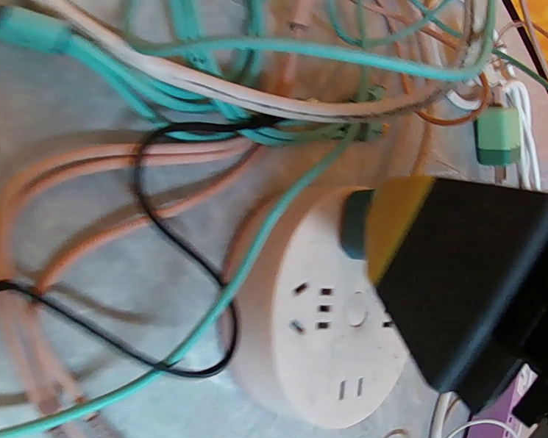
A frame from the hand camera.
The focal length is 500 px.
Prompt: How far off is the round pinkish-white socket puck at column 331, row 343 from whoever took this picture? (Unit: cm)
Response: 18.4 centimetres

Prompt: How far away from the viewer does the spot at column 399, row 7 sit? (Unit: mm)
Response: 279 millimetres

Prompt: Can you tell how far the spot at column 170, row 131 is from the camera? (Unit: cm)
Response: 16.0 centimetres

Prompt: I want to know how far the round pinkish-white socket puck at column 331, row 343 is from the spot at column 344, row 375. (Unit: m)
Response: 0.018 metres

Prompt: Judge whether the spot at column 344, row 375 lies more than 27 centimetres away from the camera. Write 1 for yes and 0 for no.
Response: 0

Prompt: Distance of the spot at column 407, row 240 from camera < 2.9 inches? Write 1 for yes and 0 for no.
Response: 0

